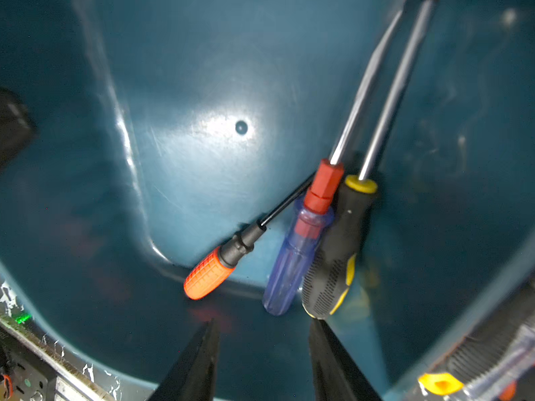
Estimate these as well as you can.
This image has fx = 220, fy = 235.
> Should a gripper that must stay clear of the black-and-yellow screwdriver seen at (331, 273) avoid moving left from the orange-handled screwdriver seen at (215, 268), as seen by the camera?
No.
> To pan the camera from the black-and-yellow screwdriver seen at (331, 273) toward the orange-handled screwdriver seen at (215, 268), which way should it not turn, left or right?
Right.
